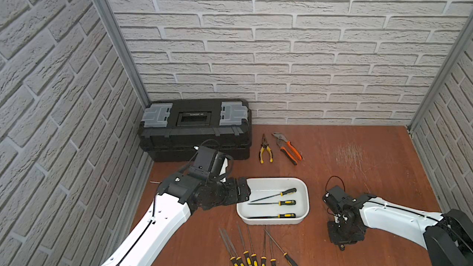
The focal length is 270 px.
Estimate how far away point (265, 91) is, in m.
1.134
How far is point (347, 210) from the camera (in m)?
0.677
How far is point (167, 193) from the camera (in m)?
0.512
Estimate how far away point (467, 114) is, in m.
0.925
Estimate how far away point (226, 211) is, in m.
0.961
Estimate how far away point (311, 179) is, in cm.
105.4
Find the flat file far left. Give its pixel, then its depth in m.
(234, 260), 0.849 m
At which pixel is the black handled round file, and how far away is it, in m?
(294, 264), 0.840 m
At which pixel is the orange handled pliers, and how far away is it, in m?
(282, 143), 1.160 m
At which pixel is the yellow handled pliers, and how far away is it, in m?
(264, 145), 1.144 m
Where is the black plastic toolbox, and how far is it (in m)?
(224, 125), 1.001 m
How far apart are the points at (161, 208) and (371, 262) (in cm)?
68.2
